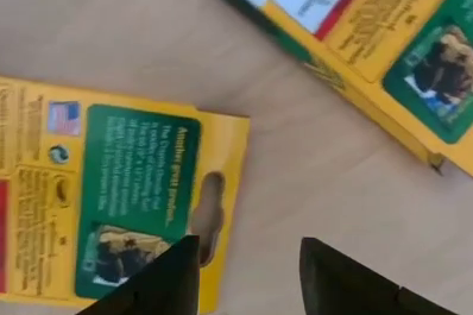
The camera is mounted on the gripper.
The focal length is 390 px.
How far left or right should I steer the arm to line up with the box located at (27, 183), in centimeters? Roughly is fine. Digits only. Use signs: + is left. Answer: 6
